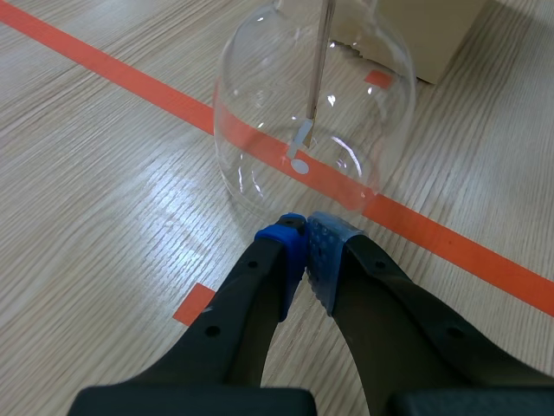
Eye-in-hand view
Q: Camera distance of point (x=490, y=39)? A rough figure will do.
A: Around 30 centimetres
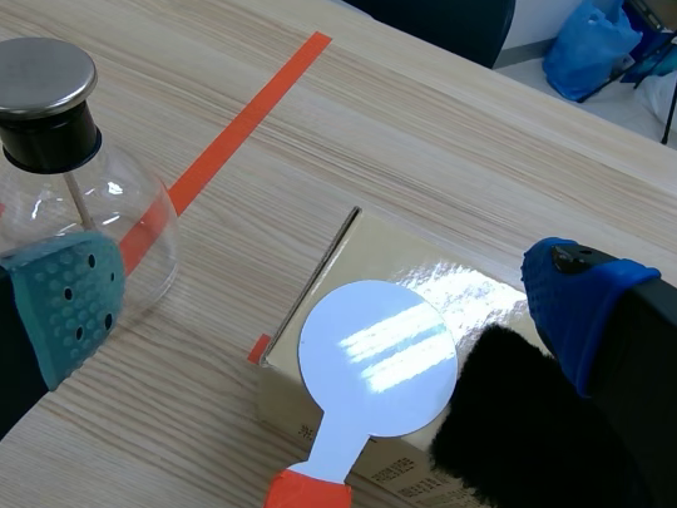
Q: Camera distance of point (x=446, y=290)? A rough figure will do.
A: Around 24 centimetres
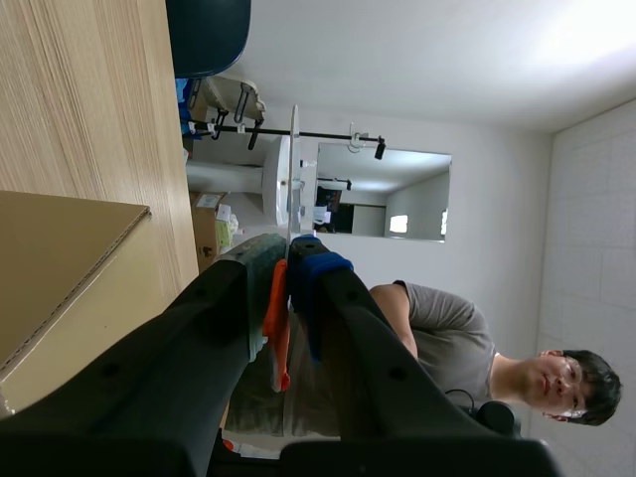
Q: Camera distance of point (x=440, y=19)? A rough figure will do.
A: Around 144 centimetres
